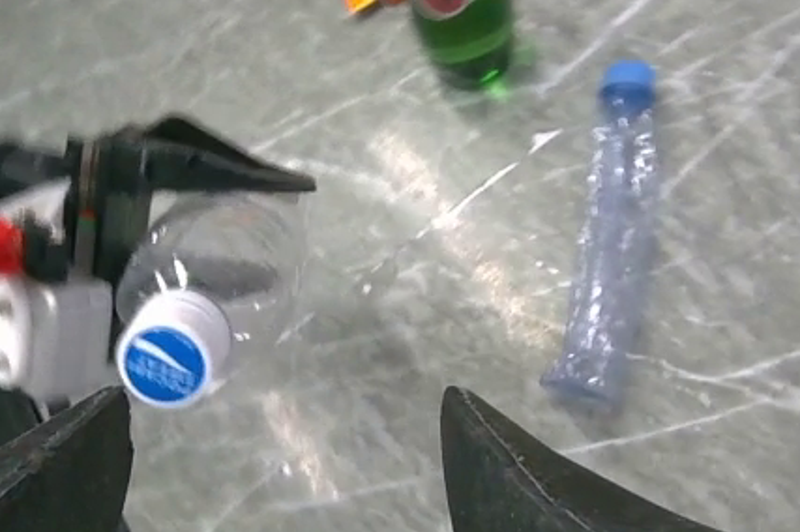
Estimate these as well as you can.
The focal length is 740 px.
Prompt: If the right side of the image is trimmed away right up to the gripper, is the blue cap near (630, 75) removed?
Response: yes

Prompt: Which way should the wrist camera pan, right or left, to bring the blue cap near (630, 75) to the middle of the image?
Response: right

